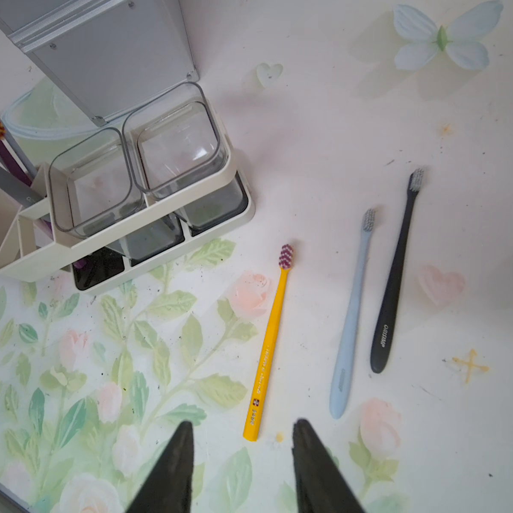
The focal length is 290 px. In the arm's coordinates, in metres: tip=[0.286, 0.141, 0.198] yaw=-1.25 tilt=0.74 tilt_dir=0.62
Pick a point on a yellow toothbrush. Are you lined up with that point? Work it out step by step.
Yellow toothbrush: pixel (268, 346)
Going straight down, the gripper lands at: (295, 374)
Offset right in the image: about -0.024 m
Offset up in the image: about 0.023 m
Image right, in the arm's axes = (cos(yaw), sin(yaw)) = (cos(-1.25), sin(-1.25)) = (0.315, -0.949)
Image up, in the arm's axes = (-sin(yaw), cos(yaw)) = (0.949, 0.315)
Move = offset right * image right + offset up * image up = -0.024 * (0.315, -0.949) + 0.023 * (0.949, 0.315) = (0.014, 0.030) m
Goal = tip + move = (0.286, 0.141) + (0.014, 0.030) = (0.300, 0.171) m
Distance to move = sqrt(0.014^2 + 0.030^2) = 0.033 m
Lined up (within 0.02 m)? 0.033 >= 0.02, so no
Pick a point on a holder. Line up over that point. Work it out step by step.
Holder: pixel (6, 235)
Going straight down, the gripper lands at: (295, 374)
Offset right in the image: about -0.237 m
Offset up in the image: about 0.109 m
Image right, in the arm's axes = (cos(yaw), sin(yaw)) = (cos(-1.25), sin(-1.25)) = (0.315, -0.949)
Image up, in the arm's axes = (-sin(yaw), cos(yaw)) = (0.949, 0.315)
Move = offset right * image right + offset up * image up = -0.237 * (0.315, -0.949) + 0.109 * (0.949, 0.315) = (0.029, 0.259) m
Goal = tip + move = (0.286, 0.141) + (0.029, 0.259) = (0.315, 0.400) m
Distance to move = sqrt(0.029^2 + 0.259^2) = 0.261 m
Lined up before the move (within 0.02 m)? 0.261 >= 0.02, so no
